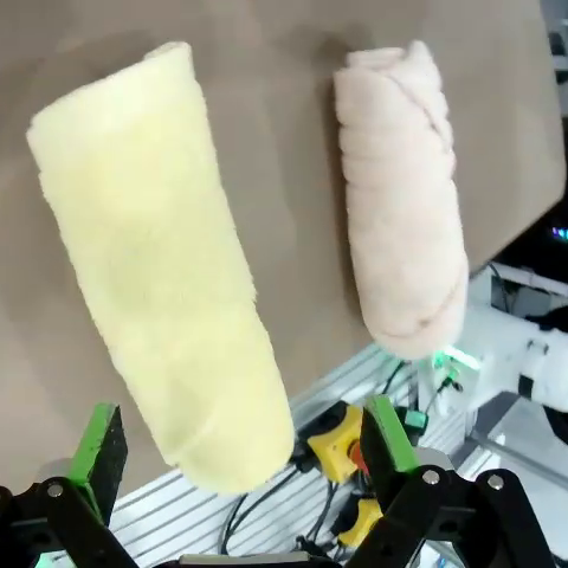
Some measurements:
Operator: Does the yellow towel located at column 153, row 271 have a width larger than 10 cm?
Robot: no
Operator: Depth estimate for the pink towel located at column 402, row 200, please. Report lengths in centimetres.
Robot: 25.0
